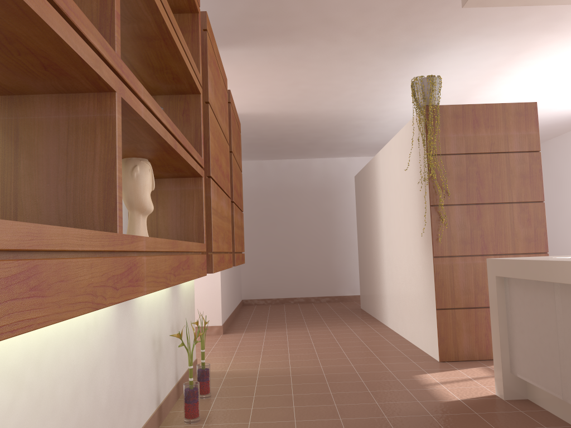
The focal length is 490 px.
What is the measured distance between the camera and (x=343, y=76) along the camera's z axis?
15.1ft

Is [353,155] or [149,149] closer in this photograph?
[149,149]

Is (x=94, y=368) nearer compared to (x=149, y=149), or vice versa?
(x=149, y=149)

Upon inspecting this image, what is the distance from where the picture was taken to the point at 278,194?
8602mm

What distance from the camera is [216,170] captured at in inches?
95.6

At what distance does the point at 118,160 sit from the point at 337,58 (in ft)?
11.6

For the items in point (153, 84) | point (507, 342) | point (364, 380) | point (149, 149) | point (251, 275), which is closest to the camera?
point (149, 149)

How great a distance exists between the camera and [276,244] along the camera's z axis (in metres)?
8.53

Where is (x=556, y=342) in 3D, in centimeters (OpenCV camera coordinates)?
(127, 60, 232)

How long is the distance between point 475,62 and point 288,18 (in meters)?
1.92

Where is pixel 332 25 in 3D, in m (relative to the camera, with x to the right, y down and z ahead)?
(0.34, -1.36, 3.56)

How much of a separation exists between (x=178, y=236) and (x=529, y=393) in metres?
2.18

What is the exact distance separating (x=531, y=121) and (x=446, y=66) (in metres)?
0.95

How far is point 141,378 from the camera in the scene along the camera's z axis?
2.30 m

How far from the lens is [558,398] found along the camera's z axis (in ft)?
8.16

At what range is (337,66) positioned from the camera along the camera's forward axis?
4365mm

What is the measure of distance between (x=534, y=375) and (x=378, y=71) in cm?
294

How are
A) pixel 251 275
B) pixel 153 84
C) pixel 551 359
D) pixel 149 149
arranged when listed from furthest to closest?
pixel 251 275, pixel 551 359, pixel 153 84, pixel 149 149

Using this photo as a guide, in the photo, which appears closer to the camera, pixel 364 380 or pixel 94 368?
pixel 94 368

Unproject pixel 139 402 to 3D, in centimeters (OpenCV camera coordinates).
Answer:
(-67, 86, 225)

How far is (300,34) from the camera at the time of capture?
369cm

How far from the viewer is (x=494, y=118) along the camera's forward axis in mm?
3922

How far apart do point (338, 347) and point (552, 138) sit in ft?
17.9
